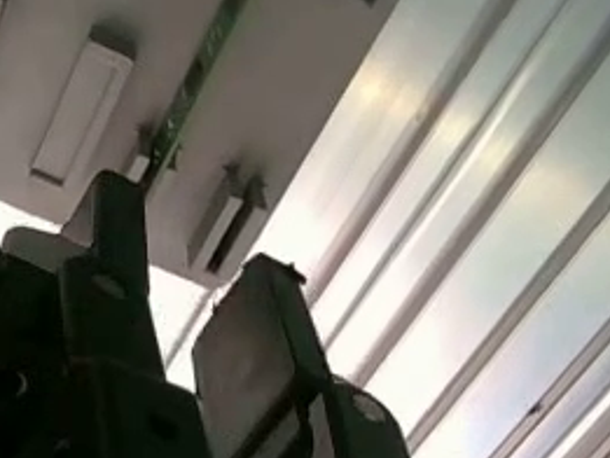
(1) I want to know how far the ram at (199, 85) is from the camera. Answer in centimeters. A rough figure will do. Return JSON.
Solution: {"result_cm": 33}
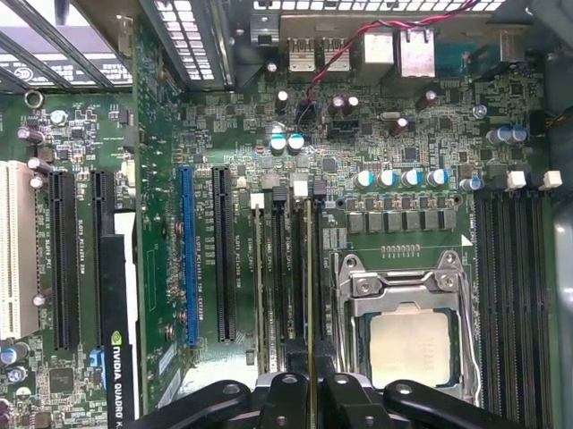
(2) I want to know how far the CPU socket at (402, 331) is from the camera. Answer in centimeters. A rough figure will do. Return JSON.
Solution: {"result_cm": 19}
